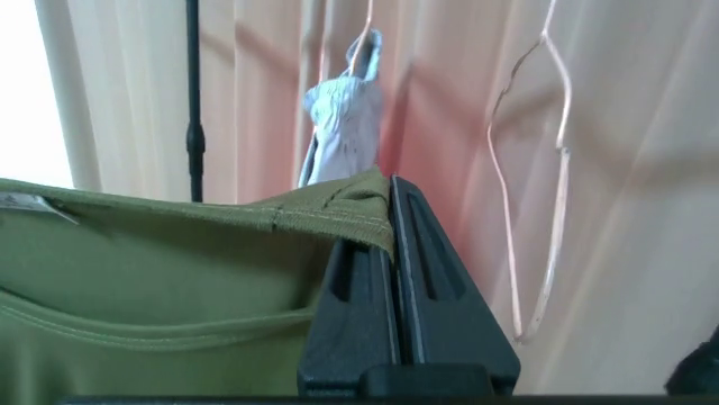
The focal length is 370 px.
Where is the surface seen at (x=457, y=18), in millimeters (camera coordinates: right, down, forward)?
(111, -207, 407)

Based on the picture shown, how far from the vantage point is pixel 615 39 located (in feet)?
1.123

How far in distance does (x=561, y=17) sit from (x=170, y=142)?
725mm

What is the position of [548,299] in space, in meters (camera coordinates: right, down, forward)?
(0.236, 0.120, 0.451)

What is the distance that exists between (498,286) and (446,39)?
315 mm

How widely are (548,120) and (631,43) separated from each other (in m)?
0.096

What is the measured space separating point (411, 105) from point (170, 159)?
57.1 cm

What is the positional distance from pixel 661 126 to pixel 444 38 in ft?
0.771

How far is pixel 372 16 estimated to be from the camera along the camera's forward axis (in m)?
0.460

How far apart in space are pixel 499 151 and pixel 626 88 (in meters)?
0.133

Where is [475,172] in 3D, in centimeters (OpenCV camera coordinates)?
(14.5, -3.8, 45.2)

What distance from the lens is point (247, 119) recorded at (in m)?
0.628

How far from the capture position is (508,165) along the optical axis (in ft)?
1.410

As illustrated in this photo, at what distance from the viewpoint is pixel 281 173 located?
2.161 feet

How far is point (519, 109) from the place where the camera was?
16.03 inches

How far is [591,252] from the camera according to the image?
1.337ft

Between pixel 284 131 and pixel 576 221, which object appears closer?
pixel 576 221

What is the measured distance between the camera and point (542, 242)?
434mm

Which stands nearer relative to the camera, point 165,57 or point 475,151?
point 475,151

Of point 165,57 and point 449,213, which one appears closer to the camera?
point 449,213

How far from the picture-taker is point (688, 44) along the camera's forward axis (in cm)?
31.6
